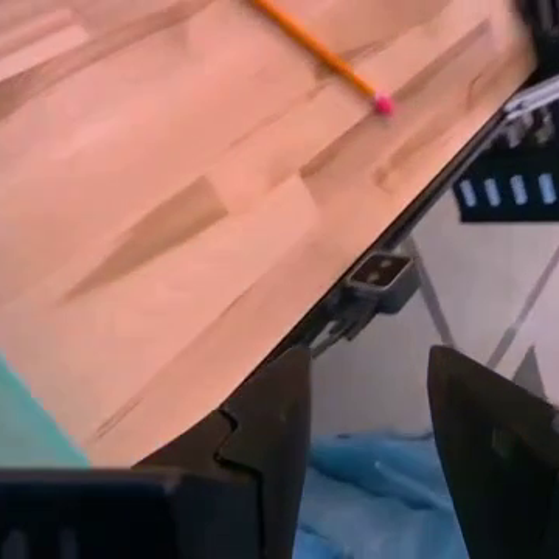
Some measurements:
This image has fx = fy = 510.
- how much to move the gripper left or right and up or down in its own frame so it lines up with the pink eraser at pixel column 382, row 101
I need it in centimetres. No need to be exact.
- Go 3 cm to the right and 6 cm up.
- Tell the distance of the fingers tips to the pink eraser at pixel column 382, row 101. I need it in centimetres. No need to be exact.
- 37 cm in a straight line.
